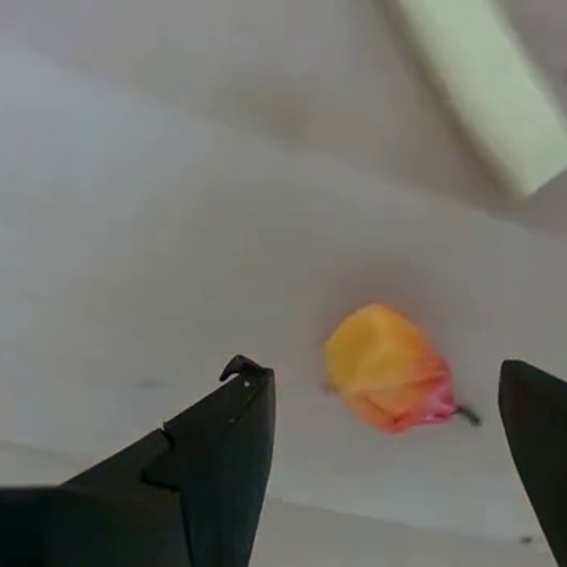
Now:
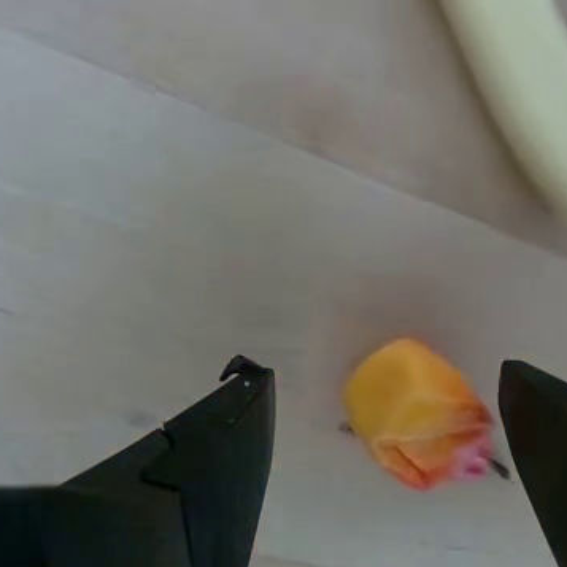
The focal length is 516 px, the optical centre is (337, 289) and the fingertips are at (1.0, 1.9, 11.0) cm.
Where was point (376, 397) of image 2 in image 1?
[346, 355]
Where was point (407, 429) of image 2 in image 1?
[370, 379]
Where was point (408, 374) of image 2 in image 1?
[376, 333]
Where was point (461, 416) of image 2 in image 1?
[423, 367]
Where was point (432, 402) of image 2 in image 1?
[392, 354]
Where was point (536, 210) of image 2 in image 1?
[487, 183]
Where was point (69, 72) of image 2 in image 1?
[68, 87]
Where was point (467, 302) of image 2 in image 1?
[430, 268]
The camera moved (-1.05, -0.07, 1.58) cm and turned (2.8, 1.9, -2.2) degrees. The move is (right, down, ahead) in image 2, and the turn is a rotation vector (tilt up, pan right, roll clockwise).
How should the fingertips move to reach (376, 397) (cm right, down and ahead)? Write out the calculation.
In image 1: (346, 355)
Lens distortion: small
Corrected for the turn = (346, 355) rotated by (-2.8, -1.9, 2.2) degrees = (326, 381)
Shift in x = 326 - 376 = -50 px
Pixels from centre = 326 - 337 = -11 px
Depth = (focal length * move right - pixels from centre * move ahead) / shift = (516 * (-1.05) - (-11) * 1.58) / (-50) = (-541.8 - (-17.38)) / (-50) = -524.42 / (-50) = 10.5 cm
Right of the camera = (x - centre x) * depth / focal length = (376 - 337) * 10.5 / 516 = 0.8 cm
Down from the camera = (y - centre y) * depth / focal length = (397 - 289) * 10.5 / 516 = 2.2 cm
From the fingertips = (right, down, depth) - fingertips = (0.8, 2.2, 10.5) - (1.0, 1.9, 11.0) = (-0.2, 0.3, -0.5) cm
Between the fingers? yes
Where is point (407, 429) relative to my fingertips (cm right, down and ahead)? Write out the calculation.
In image 1: (370, 379)
Lens distortion: small
Corrected for the turn = (370, 379) rotated by (-2.8, -1.9, 2.2) degrees = (349, 406)
Shift in x = 349 - 407 = -58 px
Pixels from centre = 349 - 337 = 12 px
Depth = (focal length * move right - pixels from centre * move ahead) / shift = (516 * (-1.05) - 12 * 1.58) / (-58) = (-541.8 - 18.96) / (-58) = -560.76 / (-58) = 9.7 cm
Right of the camera = (x - centre x) * depth / focal length = (407 - 337) * 9.7 / 516 = 1.3 cm
Down from the camera = (y - centre y) * depth / focal length = (429 - 289) * 9.7 / 516 = 2.6 cm
From the fingertips = (right, down, depth) - fingertips = (1.3, 2.6, 9.7) - (1.0, 1.9, 11.0) = (0.3, 0.7, -1.3) cm
Between the fingers? yes
